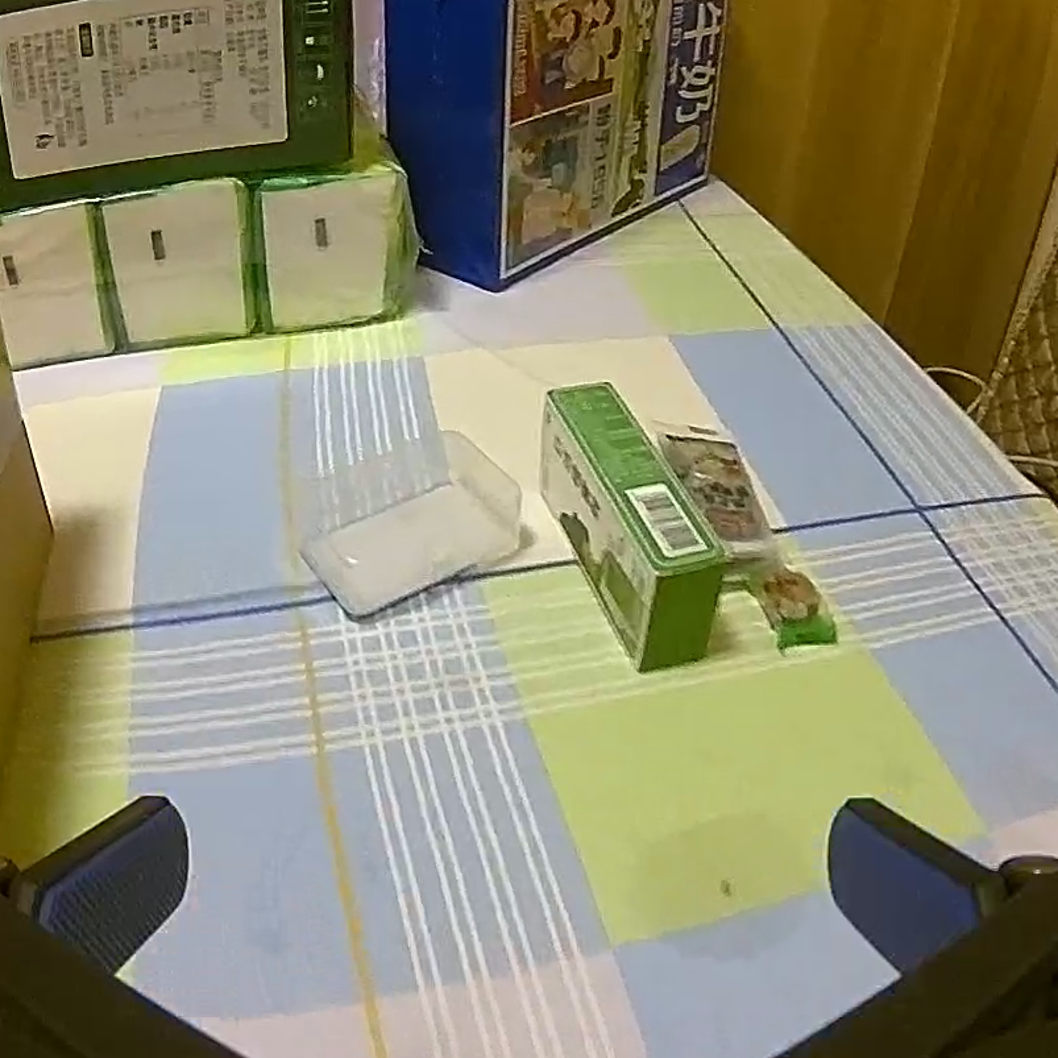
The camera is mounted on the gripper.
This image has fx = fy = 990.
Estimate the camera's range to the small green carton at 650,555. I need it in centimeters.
34.9
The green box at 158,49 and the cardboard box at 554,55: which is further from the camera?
cardboard box
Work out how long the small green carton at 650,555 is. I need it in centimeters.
12.7
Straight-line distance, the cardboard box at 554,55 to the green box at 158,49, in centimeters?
23.3
